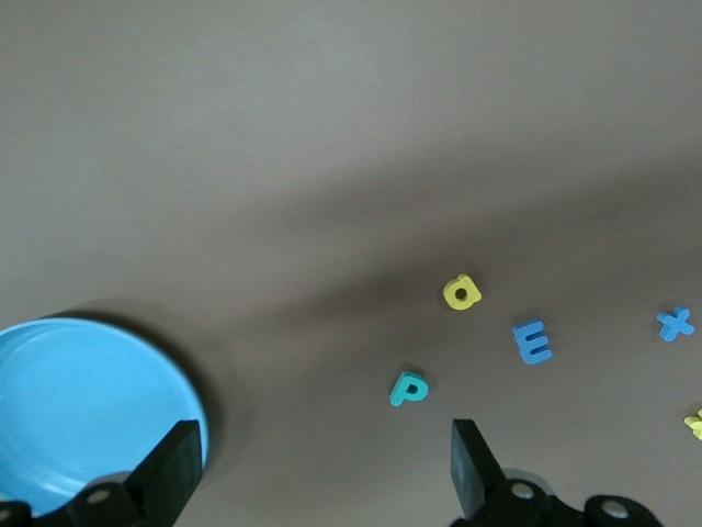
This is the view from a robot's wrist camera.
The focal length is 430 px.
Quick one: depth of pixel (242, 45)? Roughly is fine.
Roughly 28 centimeters.
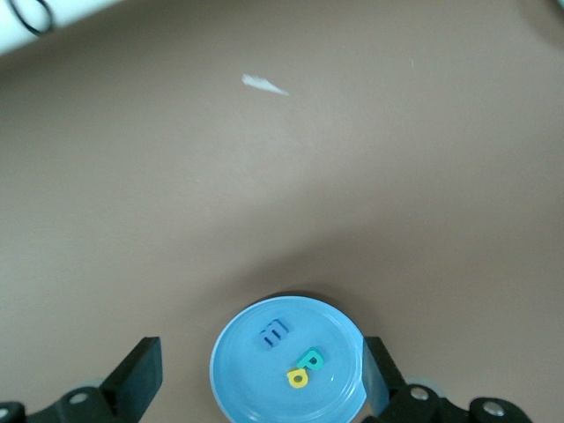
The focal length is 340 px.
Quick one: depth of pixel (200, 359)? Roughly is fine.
Roughly 44 centimeters.
